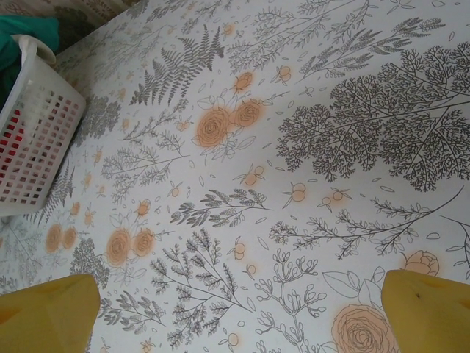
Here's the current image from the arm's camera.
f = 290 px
Straight-line range from the fingertips to the basket at 37,140: 420 mm.
